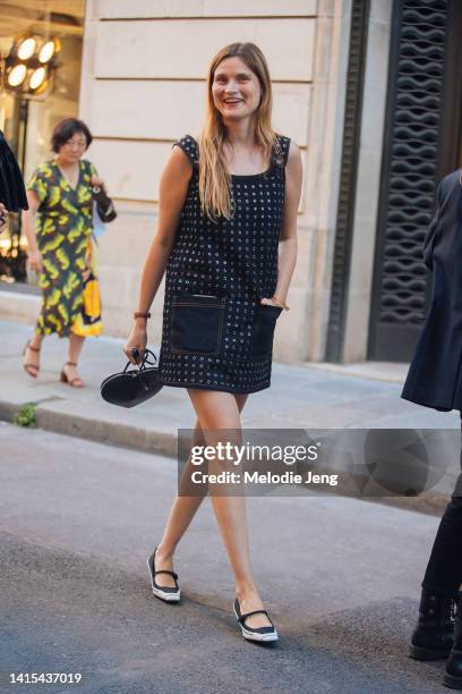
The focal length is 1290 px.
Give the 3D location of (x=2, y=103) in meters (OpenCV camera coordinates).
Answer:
(-1.99, -2.12, 11.20)

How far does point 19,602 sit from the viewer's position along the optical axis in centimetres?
452

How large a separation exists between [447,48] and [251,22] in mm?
1631

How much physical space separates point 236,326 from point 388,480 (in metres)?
2.79

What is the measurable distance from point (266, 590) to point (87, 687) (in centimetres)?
139

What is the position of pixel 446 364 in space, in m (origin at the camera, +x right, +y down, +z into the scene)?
(0.66, 0.05, 3.96)

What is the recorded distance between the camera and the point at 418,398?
4.03 metres

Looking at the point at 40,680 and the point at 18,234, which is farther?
the point at 18,234

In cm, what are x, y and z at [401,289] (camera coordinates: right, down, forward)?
(145, -49, 1093)

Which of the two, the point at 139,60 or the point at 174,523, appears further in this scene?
the point at 139,60

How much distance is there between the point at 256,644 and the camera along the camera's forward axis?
4242 mm

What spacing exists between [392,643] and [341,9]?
699 cm

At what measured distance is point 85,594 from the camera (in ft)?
15.4

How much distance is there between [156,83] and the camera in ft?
37.0

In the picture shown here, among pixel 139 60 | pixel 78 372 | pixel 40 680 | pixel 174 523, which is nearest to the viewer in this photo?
pixel 40 680

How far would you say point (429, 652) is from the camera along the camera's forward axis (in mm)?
4223

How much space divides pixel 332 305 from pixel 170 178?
21.2 feet

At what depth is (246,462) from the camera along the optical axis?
702 centimetres

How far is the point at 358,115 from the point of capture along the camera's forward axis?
10539 mm

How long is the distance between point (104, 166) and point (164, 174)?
24.3 feet

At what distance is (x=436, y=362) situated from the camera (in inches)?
157

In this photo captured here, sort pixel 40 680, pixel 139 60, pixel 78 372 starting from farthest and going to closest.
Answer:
1. pixel 139 60
2. pixel 78 372
3. pixel 40 680
